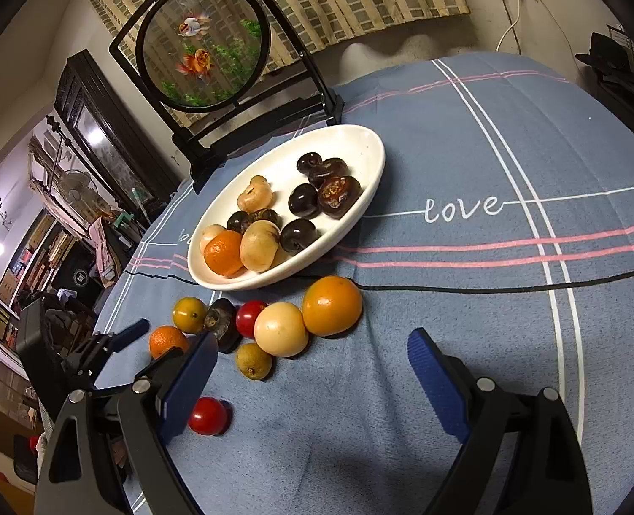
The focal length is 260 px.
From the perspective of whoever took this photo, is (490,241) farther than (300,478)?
Yes

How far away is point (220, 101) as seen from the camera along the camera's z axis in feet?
1.419

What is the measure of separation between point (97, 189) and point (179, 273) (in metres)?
2.125

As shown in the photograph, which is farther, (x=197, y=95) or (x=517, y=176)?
(x=197, y=95)

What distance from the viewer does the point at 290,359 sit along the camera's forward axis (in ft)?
0.583

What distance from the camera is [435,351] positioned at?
88mm

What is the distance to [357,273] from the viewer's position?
0.639 ft

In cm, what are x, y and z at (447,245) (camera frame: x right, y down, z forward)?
(9.3, -0.9, 16.8)

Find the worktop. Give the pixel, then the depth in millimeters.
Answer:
(465, 125), 228 millimeters

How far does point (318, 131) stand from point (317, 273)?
0.219 meters

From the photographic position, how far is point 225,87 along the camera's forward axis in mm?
408

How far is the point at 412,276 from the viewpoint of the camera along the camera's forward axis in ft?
0.556

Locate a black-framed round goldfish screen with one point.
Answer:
(202, 49)

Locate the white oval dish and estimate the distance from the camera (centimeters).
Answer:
[368,155], 25.0 centimeters

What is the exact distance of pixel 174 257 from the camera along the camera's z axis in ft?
1.124

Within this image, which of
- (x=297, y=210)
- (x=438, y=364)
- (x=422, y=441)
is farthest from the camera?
(x=297, y=210)

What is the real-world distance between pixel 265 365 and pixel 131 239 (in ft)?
8.006

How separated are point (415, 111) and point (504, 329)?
0.991ft

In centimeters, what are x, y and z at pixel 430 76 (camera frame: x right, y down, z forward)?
(20.0, -31.8, 34.1)

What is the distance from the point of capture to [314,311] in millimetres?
159
